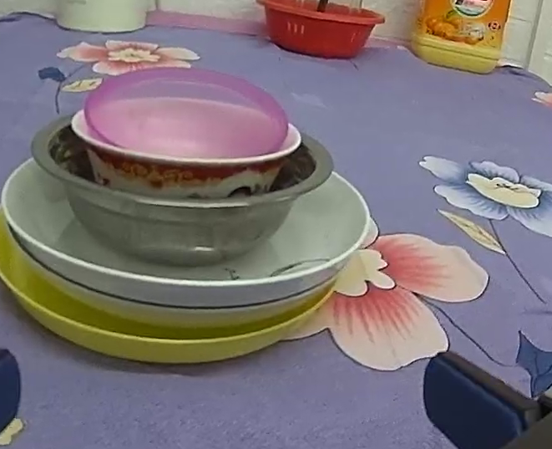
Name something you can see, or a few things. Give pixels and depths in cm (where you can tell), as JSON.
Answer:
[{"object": "purple flowered tablecloth", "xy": [210, 426], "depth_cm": 21.5}, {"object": "red-patterned bowl", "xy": [184, 170], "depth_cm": 25.4}, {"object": "white plate", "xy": [293, 258]}, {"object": "steel bowl", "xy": [175, 218], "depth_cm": 24.7}, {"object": "red basket", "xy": [317, 23], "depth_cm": 78.4}, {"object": "yellow plate", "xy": [125, 331], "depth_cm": 23.9}]

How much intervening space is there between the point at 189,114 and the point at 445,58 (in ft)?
2.32

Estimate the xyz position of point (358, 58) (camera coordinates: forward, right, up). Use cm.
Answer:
(84.5, 11.7, 22.9)

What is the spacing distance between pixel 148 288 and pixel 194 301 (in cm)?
1.8

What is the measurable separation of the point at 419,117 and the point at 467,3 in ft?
1.15

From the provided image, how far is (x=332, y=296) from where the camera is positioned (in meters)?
0.31

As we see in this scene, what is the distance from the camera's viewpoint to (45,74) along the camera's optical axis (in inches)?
22.73

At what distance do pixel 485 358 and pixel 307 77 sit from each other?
1.569 feet

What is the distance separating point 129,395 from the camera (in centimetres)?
22.6

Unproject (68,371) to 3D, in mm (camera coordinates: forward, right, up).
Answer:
(232, -81, -59)

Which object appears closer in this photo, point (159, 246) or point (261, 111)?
point (159, 246)

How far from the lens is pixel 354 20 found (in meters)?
0.78

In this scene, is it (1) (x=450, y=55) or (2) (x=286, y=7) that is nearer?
(2) (x=286, y=7)

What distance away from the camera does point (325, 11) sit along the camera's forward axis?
2.661ft

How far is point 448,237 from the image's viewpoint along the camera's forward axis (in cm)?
38.9

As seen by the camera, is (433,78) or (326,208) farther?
(433,78)

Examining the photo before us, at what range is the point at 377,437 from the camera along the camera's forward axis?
0.722 feet

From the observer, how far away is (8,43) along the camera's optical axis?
0.69 meters
